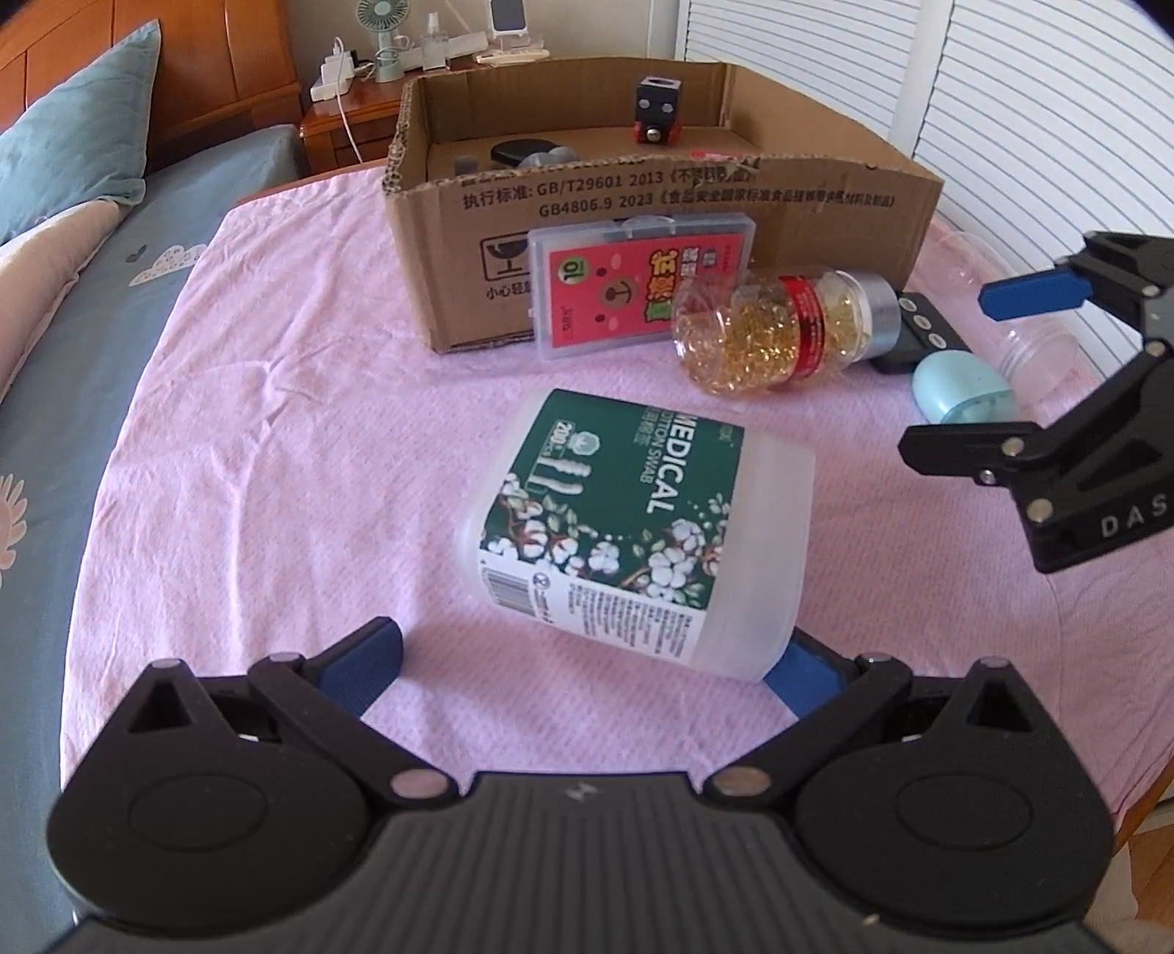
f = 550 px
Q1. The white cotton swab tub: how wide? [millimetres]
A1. roughly 80mm

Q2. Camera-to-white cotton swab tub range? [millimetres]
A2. It's roughly 124mm from the lens.

